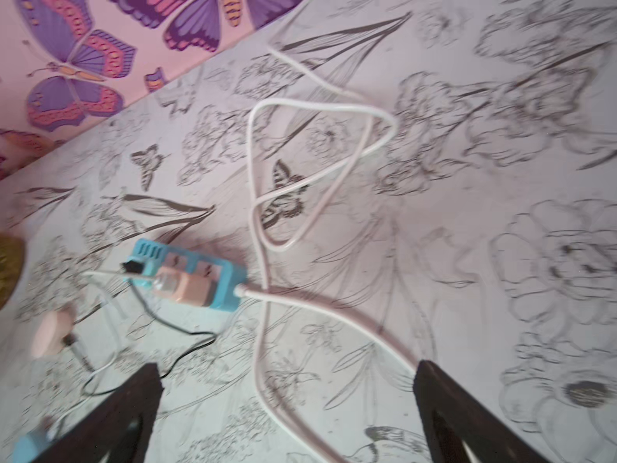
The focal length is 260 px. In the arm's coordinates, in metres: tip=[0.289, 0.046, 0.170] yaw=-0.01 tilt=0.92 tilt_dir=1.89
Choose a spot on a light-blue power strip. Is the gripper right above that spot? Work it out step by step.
Light-blue power strip: at (229, 286)
Going straight down, the gripper lands at: (358, 359)
Offset right in the picture ≈ -0.122 m
Offset up in the picture ≈ 0.063 m
Picture right, in the arm's axes = (cos(yaw), sin(yaw)) = (cos(-0.01), sin(-0.01)) = (1.000, -0.010)
Picture up, in the arm's axes = (-sin(yaw), cos(yaw)) = (0.010, 1.000)
Move = offset right × picture right + offset up × picture up = -0.122 × (1.000, -0.010) + 0.063 × (0.010, 1.000) = (-0.121, 0.064) m
Target = tip + move = (0.289, 0.046) + (-0.121, 0.064) = (0.168, 0.110) m
Length of the move = √((-0.121)² + 0.064²) = 0.137 m
Lined up (within 0.02 m)? 0.137 ≥ 0.02, so no
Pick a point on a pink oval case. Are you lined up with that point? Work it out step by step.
Pink oval case: at (49, 334)
Going straight down, the gripper lands at: (358, 359)
Offset right in the picture ≈ -0.415 m
Offset up in the picture ≈ 0.021 m
Picture right, in the arm's axes = (cos(yaw), sin(yaw)) = (cos(-0.01), sin(-0.01)) = (1.000, -0.010)
Picture up, in the arm's axes = (-sin(yaw), cos(yaw)) = (0.010, 1.000)
Move = offset right × picture right + offset up × picture up = -0.415 × (1.000, -0.010) + 0.021 × (0.010, 1.000) = (-0.415, 0.025) m
Target = tip + move = (0.289, 0.046) + (-0.415, 0.025) = (-0.126, 0.071) m
Length of the move = √((-0.415)² + 0.025²) = 0.416 m
Lined up (within 0.02 m)? 0.416 ≥ 0.02, so no
